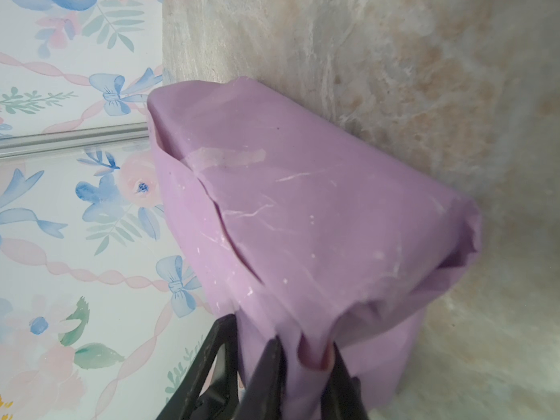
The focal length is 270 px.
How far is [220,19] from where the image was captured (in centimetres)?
25.0

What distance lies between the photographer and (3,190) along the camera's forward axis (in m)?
0.632

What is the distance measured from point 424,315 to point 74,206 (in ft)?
2.524

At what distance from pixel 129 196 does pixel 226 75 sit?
1.828 feet

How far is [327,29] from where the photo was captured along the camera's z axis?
0.137 metres

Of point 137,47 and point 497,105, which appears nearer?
point 497,105

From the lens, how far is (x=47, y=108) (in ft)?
1.939

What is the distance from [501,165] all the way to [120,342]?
0.739m

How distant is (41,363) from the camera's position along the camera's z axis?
1.880ft

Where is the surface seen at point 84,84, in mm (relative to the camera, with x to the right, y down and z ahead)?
(-386, -236, 565)

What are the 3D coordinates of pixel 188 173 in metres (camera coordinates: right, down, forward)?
(-0.042, -0.016, 0.129)

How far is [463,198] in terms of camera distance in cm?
9.4

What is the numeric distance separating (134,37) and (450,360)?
24.38 inches

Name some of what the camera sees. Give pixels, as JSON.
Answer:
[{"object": "paper", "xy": [311, 217]}]

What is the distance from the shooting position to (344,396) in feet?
0.222

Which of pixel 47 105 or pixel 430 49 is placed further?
pixel 47 105

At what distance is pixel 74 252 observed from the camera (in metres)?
0.644

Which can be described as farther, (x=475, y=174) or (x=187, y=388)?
(x=187, y=388)
